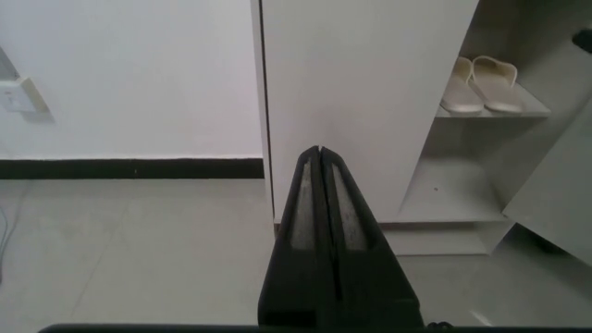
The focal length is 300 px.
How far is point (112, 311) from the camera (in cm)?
69.1
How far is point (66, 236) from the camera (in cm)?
82.2
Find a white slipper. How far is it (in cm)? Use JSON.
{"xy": [494, 72], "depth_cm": 63.6}
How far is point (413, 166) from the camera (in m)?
0.567
